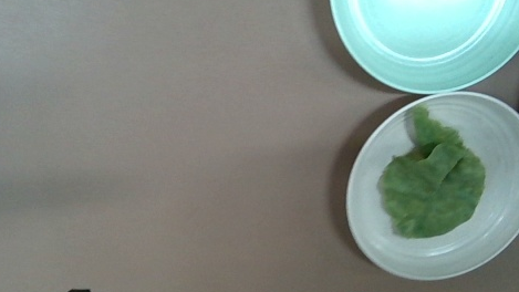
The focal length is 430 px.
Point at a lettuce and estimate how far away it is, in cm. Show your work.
Position in the image: (429, 190)
Opposite edges: (405, 237), (458, 135)
Apparent size = √((458 - 405)² + (237 - 135)²) = 115 px
Physical size ≈ 11.7 cm
Distance = focal length × physical size / apparent size = 430 × 11.7 / 115 = 43.7 cm
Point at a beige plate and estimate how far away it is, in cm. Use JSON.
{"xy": [514, 214], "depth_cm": 44.7}
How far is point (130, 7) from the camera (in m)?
0.38
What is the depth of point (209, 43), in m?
0.39
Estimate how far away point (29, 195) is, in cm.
41.7
